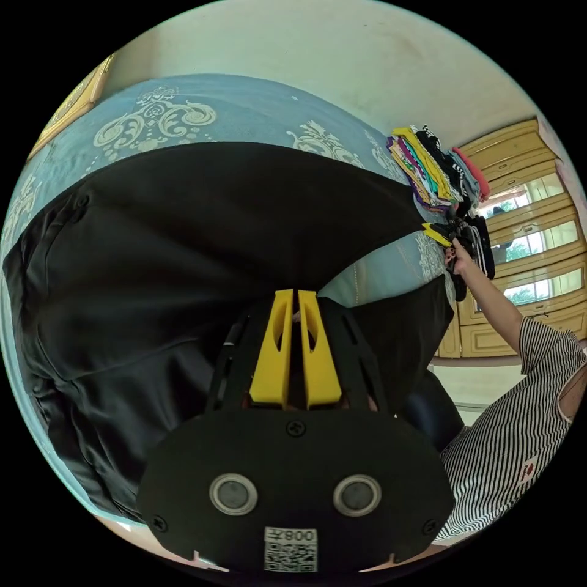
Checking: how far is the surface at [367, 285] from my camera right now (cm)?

~45.7 centimetres.

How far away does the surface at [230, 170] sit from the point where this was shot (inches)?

~10.3 inches.

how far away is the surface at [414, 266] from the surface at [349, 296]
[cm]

~45.9 centimetres.

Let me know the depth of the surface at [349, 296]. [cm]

~41.5 centimetres.

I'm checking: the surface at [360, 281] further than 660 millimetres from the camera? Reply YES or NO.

NO.

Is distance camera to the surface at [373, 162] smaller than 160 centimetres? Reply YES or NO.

YES.

